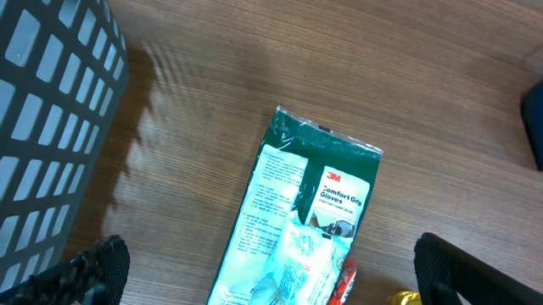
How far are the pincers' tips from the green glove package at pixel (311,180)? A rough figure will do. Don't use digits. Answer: two hundred ten millimetres
